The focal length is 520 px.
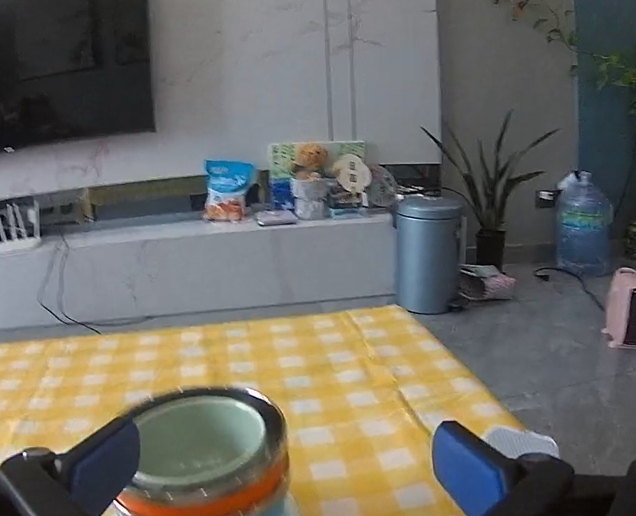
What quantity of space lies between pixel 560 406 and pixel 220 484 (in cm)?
115.9

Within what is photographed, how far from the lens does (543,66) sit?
2108 millimetres

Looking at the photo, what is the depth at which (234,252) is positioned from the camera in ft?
6.00

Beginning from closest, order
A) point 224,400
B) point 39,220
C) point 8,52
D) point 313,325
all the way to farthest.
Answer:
1. point 224,400
2. point 313,325
3. point 8,52
4. point 39,220

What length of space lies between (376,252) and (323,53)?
2.614ft

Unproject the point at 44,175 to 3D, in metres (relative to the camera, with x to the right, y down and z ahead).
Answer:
(-1.062, -0.341, 1.847)

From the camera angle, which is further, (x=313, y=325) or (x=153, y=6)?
(x=153, y=6)

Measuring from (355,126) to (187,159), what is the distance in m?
0.66

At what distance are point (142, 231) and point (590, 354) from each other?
5.184 feet

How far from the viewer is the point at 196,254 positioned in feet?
5.92

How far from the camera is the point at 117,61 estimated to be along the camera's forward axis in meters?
1.72

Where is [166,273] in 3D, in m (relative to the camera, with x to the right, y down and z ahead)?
(-0.532, 0.051, 1.797)

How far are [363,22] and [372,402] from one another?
177.6 centimetres

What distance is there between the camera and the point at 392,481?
1.336ft

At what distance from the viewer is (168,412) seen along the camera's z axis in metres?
0.33

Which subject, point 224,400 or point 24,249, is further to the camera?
point 24,249

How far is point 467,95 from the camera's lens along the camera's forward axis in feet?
6.89

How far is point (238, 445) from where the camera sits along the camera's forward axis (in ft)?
1.05

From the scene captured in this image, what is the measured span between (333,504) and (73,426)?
0.945ft

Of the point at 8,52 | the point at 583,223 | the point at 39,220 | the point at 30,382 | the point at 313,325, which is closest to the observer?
the point at 30,382

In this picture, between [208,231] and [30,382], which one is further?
[208,231]

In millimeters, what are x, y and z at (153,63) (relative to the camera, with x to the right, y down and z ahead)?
(-602, -737, 1810)

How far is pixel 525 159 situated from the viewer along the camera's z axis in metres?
2.20
